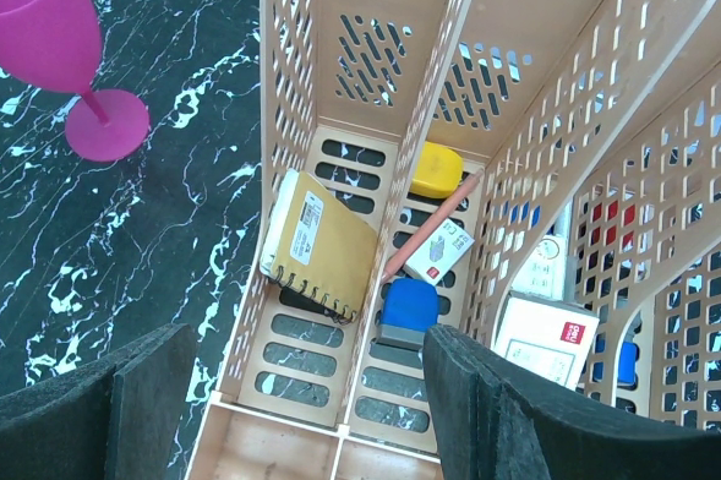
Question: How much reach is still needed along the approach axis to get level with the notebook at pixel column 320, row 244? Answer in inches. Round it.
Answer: Looks like 6 in.

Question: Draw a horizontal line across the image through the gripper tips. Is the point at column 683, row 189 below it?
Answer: No.

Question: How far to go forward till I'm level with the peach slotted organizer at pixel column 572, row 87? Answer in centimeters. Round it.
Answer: 17 cm forward.

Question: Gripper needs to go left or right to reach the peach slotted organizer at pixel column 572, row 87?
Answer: Looks like right.

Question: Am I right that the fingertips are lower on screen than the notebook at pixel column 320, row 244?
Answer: Yes.

